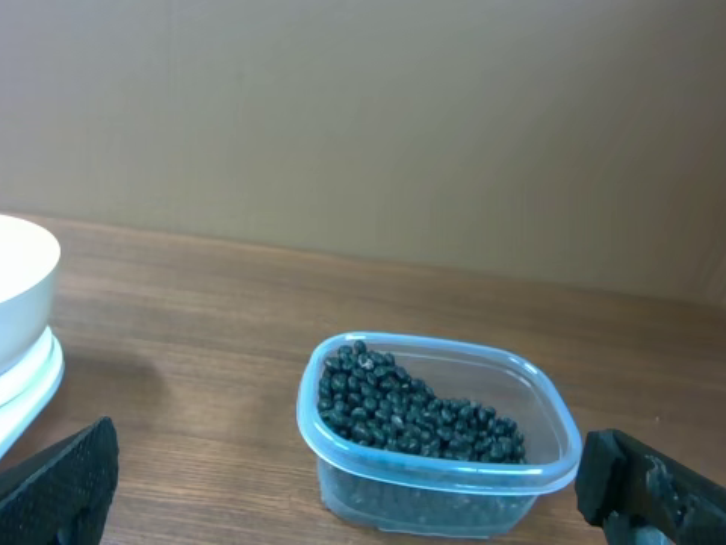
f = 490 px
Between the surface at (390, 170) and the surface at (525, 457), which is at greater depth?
surface at (390, 170)
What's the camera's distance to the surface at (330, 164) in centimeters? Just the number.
59.2
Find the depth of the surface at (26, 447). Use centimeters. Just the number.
30.2
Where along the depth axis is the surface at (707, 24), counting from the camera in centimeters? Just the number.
53.2
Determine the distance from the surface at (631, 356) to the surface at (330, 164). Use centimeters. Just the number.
39.5
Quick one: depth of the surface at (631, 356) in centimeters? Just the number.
51.3
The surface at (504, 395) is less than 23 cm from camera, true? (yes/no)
no
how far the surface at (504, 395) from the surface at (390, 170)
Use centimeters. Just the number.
33.5
